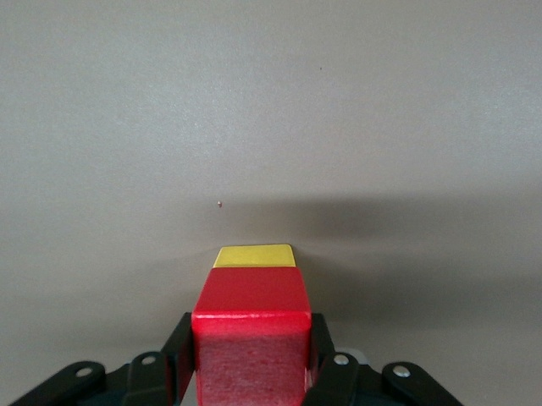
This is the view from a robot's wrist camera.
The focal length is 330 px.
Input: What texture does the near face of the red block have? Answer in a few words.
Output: Rough, mottled and streaky
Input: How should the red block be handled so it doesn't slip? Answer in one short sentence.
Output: Grip it firmly by its two opposite sides and move it slowly.
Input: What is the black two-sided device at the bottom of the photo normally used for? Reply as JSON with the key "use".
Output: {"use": "gripping and moving objects"}
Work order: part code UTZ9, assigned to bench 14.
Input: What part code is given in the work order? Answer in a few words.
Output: UTZ9
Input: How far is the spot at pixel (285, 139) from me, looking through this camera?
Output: 22.5cm
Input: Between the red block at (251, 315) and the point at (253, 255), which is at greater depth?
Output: The point at (253, 255)
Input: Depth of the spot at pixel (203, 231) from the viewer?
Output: 23.2cm
